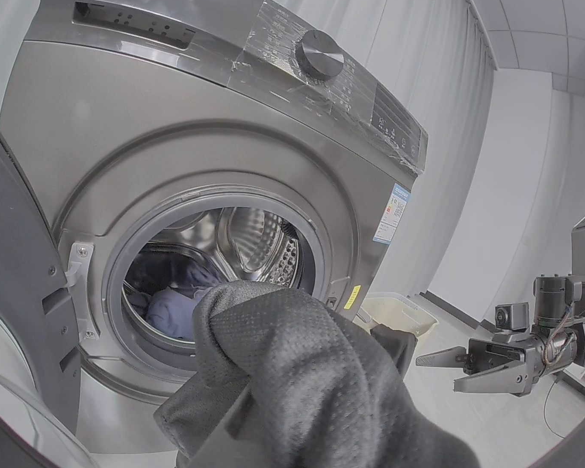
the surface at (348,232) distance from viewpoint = 14 inches
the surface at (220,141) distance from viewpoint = 8 inches
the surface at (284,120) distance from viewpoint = 9 inches
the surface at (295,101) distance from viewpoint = 9 inches
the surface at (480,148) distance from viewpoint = 74 inches
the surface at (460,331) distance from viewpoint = 64 inches
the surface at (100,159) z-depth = 6 inches
